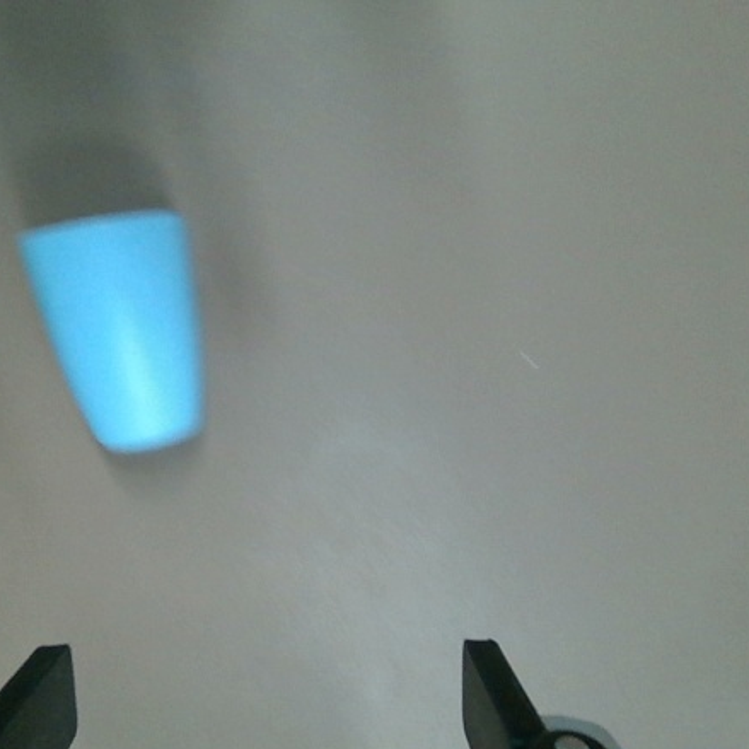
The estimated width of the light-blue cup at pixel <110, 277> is 7 centimeters.
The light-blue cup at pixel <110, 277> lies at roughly 28 centimeters from the camera.
